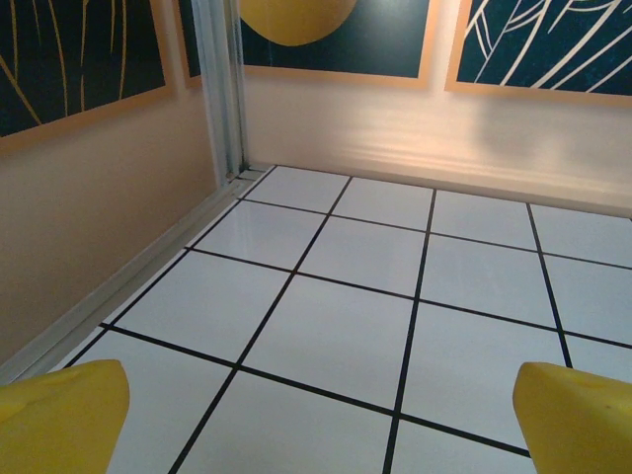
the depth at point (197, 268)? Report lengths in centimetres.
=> 32.4 cm.
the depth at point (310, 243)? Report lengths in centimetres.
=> 35.8 cm.
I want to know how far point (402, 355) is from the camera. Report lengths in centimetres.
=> 25.0 cm.
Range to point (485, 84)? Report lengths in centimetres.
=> 41.6 cm.
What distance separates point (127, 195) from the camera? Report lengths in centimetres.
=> 37.3 cm.
